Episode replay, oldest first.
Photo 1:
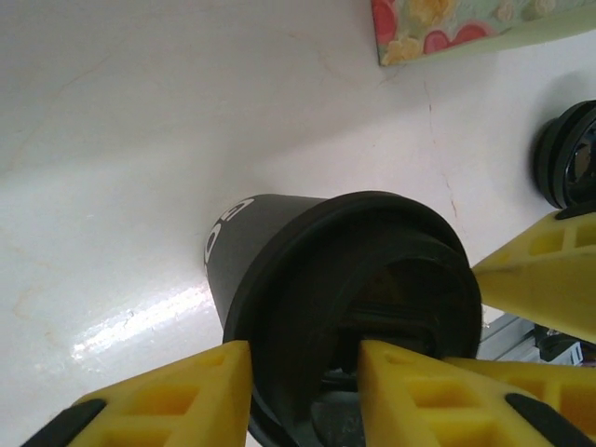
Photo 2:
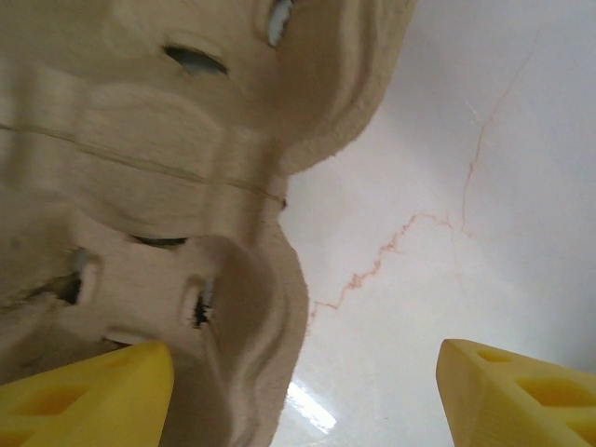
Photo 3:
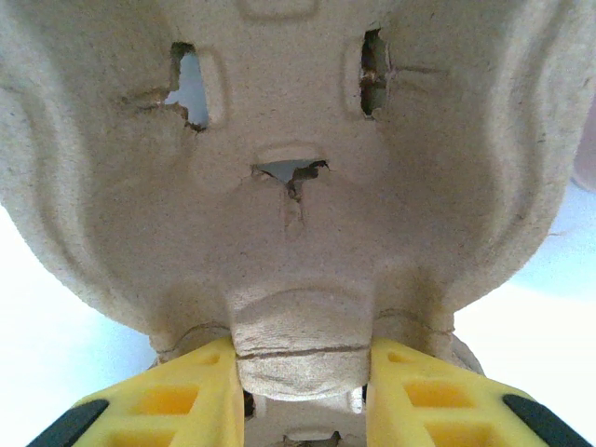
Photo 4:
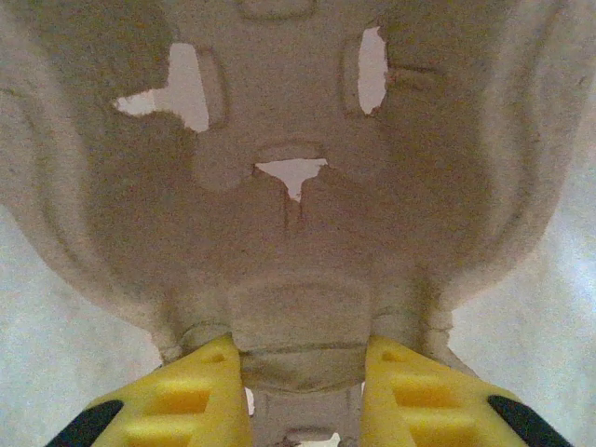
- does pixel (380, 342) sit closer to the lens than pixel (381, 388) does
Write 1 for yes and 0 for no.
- 0
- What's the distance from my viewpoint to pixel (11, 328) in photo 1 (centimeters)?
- 16.6 cm.
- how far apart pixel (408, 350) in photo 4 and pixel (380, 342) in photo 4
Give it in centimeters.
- 0.8 cm.
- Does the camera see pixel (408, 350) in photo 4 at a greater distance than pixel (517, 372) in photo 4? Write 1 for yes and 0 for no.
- 0
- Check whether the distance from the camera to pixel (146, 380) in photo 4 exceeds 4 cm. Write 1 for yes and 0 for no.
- 1
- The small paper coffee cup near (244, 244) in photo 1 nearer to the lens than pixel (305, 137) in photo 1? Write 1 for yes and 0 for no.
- 1
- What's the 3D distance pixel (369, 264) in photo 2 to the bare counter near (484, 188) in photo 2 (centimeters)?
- 6.3 cm.
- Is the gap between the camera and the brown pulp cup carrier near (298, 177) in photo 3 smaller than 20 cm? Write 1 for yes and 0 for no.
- 1
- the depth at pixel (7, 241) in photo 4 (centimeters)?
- 17.9 cm.
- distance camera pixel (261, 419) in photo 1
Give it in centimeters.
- 9.7 cm.
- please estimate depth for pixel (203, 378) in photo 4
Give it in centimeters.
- 7.2 cm.
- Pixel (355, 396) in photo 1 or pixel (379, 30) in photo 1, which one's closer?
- Pixel (355, 396) in photo 1.
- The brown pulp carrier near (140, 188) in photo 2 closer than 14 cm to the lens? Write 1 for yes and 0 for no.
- 1
